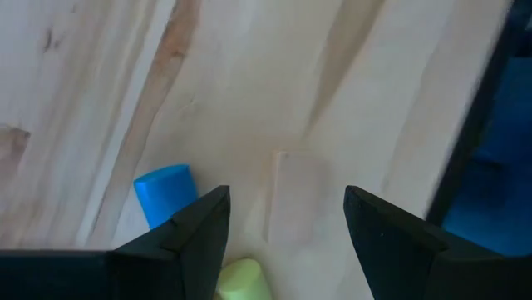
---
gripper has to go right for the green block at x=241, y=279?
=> nope
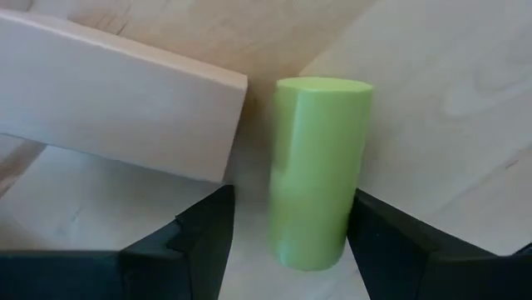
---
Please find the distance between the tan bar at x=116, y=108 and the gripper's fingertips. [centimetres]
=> about 7.0 centimeters
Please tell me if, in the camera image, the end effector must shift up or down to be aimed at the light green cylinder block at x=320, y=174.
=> up
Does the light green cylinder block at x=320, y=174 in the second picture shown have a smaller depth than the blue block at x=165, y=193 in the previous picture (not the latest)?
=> yep
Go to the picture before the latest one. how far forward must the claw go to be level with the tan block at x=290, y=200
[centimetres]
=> about 7.4 centimeters
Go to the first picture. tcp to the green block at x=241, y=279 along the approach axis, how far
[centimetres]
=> about 3.8 centimeters
